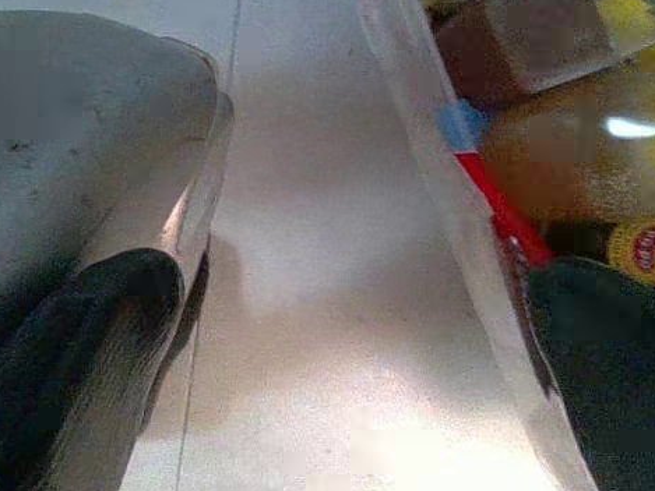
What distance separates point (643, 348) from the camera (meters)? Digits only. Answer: 0.074
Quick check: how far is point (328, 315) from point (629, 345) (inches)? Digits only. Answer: 18.2
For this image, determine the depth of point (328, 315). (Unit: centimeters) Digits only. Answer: 53.4
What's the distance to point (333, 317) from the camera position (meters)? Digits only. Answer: 0.534
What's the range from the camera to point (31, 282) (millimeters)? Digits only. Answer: 82
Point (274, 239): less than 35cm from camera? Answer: No
